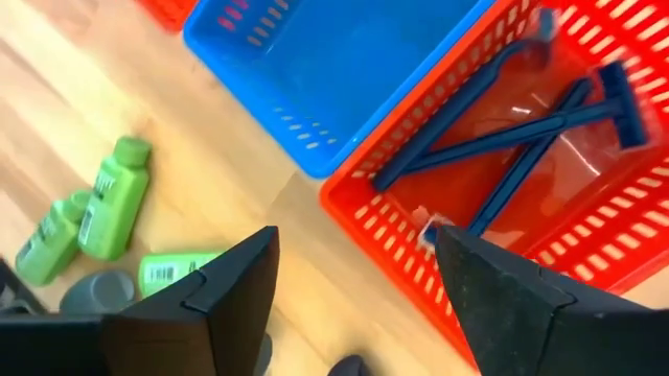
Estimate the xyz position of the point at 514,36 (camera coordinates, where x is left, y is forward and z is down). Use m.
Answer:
(-0.090, 0.165, -0.074)

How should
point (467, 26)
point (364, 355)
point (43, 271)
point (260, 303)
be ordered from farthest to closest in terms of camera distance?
point (43, 271), point (364, 355), point (467, 26), point (260, 303)

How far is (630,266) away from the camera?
5.16 inches

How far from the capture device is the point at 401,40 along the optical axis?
198mm

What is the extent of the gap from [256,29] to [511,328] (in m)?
0.204

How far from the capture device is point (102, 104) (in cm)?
27.7

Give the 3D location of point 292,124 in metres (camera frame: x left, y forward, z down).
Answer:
(0.021, 0.182, -0.033)

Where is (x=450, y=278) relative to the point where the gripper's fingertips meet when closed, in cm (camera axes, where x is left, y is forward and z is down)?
(-2.3, -1.3, 0.8)

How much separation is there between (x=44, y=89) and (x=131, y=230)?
154mm

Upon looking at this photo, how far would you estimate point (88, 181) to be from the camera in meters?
0.291

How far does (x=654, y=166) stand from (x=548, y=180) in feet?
0.146

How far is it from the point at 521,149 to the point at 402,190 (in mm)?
67

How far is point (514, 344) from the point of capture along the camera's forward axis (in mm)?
70

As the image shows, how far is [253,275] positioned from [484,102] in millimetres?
162

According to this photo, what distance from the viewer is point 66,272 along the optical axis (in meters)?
0.308

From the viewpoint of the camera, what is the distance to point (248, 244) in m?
0.090

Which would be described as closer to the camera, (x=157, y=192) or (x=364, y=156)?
(x=364, y=156)

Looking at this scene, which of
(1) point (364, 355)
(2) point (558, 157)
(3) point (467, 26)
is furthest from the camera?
(1) point (364, 355)

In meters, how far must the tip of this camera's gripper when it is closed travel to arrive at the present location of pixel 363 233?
0.054

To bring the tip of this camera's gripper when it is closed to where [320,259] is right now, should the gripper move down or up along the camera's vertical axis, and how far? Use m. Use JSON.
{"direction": "down", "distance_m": 0.031}

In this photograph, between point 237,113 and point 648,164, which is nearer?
point 648,164

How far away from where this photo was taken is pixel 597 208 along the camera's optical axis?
0.562 feet

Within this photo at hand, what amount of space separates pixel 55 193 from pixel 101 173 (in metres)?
0.097

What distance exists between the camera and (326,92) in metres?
0.215

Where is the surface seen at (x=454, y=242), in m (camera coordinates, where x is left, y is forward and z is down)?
(-0.034, 0.094, 0.015)

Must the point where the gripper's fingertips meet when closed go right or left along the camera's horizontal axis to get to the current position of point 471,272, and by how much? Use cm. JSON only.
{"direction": "right", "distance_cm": 2.5}

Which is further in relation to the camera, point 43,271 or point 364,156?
point 43,271
